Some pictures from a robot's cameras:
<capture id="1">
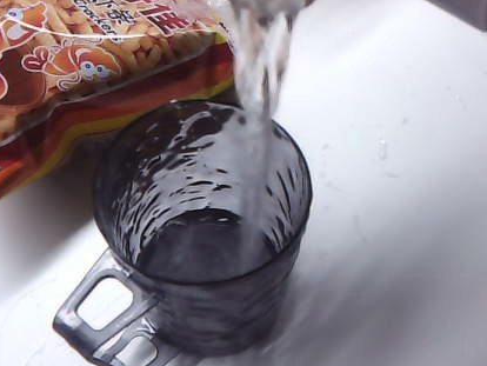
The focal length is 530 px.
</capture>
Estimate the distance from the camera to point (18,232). about 28.1 cm
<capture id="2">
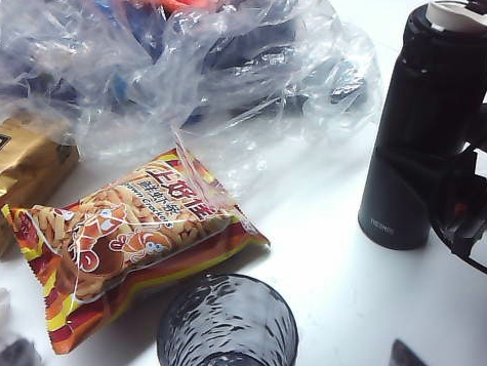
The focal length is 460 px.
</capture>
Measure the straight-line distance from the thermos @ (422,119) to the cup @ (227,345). about 20.4 cm
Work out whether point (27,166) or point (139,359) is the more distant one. point (27,166)
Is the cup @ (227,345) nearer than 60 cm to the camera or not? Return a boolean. true
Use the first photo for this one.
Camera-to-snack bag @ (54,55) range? about 25.7 cm
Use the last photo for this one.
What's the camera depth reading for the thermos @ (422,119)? about 31.7 cm
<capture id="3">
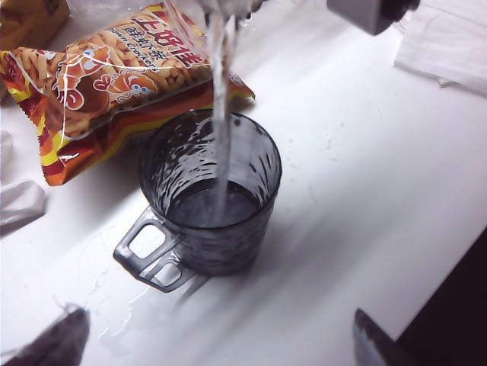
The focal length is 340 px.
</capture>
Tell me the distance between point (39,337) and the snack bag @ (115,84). about 17.7 cm
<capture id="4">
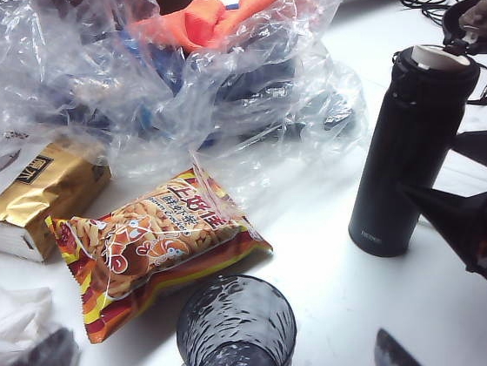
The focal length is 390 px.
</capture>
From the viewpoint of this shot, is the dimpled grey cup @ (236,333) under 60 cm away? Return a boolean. true
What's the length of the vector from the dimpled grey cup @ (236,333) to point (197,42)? about 37.4 cm
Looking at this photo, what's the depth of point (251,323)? about 30.8 cm
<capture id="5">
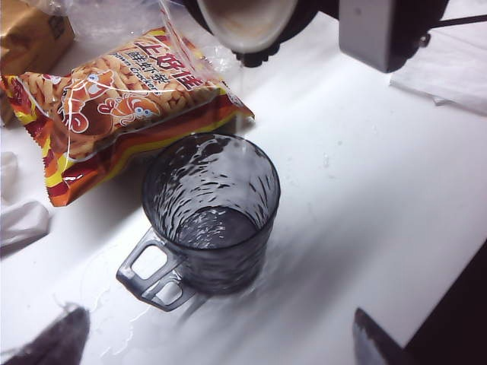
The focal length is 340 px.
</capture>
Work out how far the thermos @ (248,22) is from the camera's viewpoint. about 13.0 cm
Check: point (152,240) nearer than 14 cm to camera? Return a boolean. false
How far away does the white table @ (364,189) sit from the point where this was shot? about 30.7 cm
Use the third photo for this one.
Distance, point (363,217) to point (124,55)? about 22.5 cm
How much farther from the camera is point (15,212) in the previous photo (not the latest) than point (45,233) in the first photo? 9.9 cm
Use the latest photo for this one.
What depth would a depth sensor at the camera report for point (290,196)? about 30.0 cm
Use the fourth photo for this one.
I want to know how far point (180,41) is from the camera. about 50.2 cm
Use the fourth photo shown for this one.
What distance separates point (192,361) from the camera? about 29.6 cm
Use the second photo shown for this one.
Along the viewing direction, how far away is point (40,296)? about 37.9 cm
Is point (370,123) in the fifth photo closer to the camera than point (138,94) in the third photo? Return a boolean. false
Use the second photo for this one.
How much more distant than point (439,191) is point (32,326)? about 5.1 cm
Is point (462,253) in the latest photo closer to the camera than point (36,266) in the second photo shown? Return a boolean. true
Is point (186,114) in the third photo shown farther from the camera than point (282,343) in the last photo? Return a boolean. false
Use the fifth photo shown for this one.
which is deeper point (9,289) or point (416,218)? point (416,218)
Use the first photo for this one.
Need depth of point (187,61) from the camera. about 29.7 cm
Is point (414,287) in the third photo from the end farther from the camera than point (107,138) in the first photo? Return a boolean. false
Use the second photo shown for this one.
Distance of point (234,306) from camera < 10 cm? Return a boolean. false
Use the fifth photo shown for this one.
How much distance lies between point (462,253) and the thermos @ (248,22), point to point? about 25.6 cm
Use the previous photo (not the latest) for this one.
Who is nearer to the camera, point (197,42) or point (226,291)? point (226,291)
